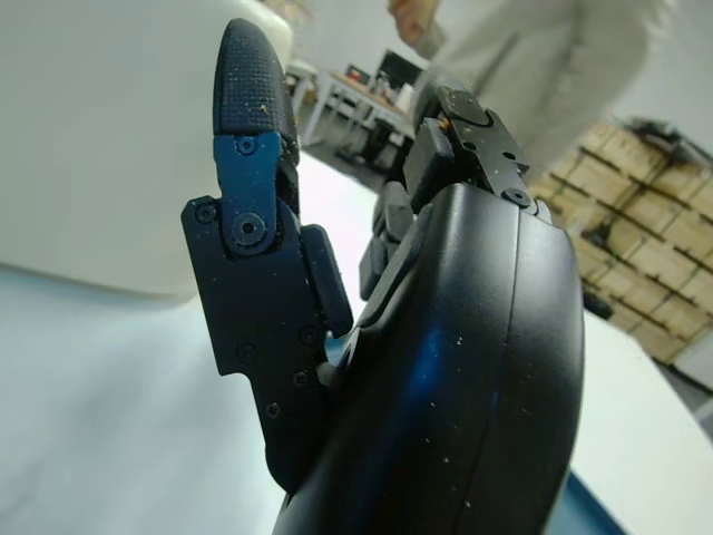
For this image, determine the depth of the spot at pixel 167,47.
0.5 ft
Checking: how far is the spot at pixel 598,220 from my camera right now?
11.7 ft
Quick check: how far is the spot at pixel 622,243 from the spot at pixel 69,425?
14.8 ft
